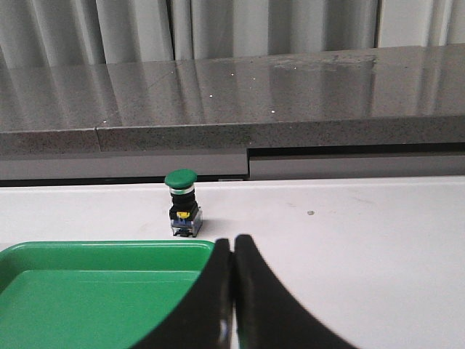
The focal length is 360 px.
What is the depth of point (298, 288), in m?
0.354
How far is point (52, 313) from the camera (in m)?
0.345
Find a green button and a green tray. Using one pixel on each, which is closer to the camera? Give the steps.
Green button: at (179, 178), depth ≈ 41.8 cm
Green tray: at (71, 294), depth ≈ 36.6 cm
Depths: 36.6 < 41.8
Closer to the camera: green tray
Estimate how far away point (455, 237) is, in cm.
40.7
